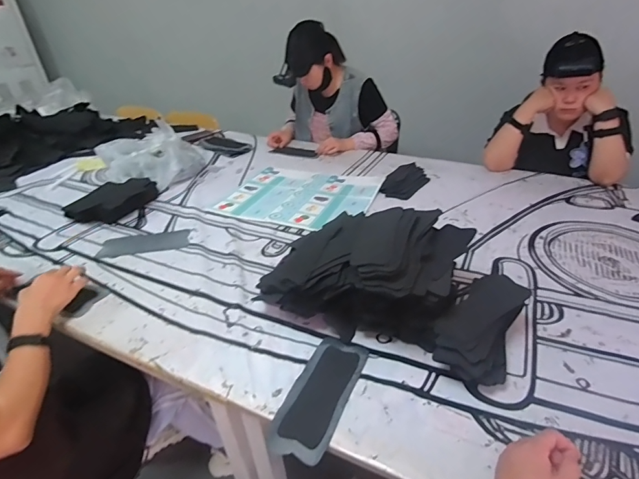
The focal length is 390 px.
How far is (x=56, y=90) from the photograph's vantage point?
236.8 cm

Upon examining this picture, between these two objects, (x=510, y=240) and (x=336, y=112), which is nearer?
(x=510, y=240)

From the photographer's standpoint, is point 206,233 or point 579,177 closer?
point 206,233

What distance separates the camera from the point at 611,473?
538 millimetres

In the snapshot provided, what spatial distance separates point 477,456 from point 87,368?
0.83 metres

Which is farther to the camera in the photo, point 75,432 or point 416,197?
point 416,197

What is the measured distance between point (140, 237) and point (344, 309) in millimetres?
731

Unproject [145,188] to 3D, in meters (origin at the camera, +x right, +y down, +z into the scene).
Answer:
(-0.555, -0.164, 1.310)

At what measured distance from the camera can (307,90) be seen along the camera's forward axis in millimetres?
1758

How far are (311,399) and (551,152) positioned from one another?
54.67 inches

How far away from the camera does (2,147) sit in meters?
1.75

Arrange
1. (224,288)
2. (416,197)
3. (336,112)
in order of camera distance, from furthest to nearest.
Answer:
(336,112) → (416,197) → (224,288)

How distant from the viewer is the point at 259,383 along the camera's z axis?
0.70 m

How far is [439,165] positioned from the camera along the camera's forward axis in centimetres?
149.2

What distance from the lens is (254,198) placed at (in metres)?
1.33

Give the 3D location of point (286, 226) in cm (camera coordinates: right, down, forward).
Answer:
(-9.3, -3.7, 115.2)

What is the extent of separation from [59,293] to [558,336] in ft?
3.34

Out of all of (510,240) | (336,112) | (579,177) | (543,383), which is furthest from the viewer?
(336,112)

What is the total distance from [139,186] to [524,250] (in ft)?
3.90

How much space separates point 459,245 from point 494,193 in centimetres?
64.0

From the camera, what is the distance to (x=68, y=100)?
2.37m

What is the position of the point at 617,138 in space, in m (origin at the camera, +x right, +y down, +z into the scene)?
(1.010, -0.344, 1.262)

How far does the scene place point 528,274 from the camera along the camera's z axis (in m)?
0.92
